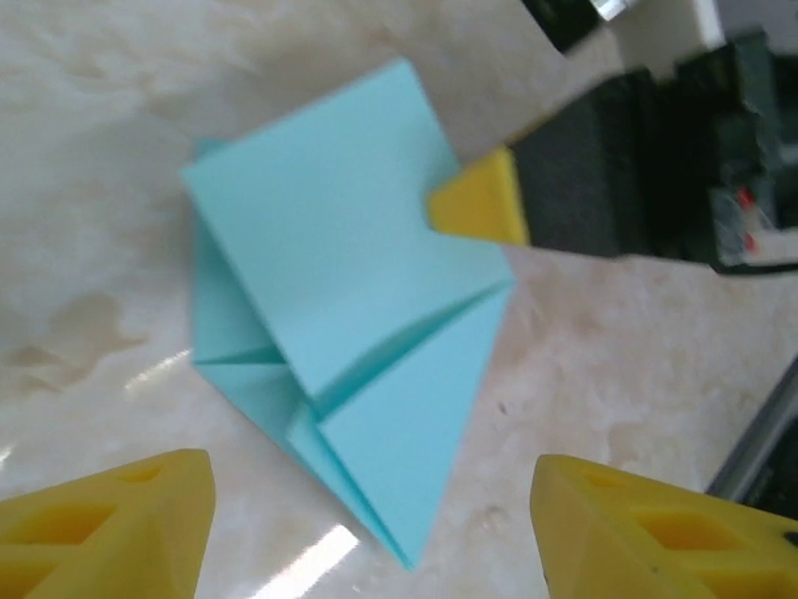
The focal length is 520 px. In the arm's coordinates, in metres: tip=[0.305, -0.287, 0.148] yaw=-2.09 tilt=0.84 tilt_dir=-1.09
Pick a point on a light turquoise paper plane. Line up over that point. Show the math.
Light turquoise paper plane: at (347, 319)
Spot straight below the gripper: (197, 436)
Gap right in the image ≈ 0.035 m
Gap up in the image ≈ 0.043 m
Image right, in the arm's axes = (cos(yaw), sin(yaw)) = (cos(-2.09), sin(-2.09)) = (-0.496, -0.868)
Image up, in the arm's axes = (-sin(yaw), cos(yaw)) = (0.868, -0.496)
Move = gap right × image right + gap up × image up = 0.035 × (-0.496, -0.868) + 0.043 × (0.868, -0.496) = (0.020, -0.052) m
Goal = tip + move = (0.305, -0.287) + (0.020, -0.052) = (0.325, -0.339) m
Distance to move = √(0.020² + (-0.052)²) = 0.056 m
Already lined up (within 0.02 m)? 0.056 ≥ 0.02, so no
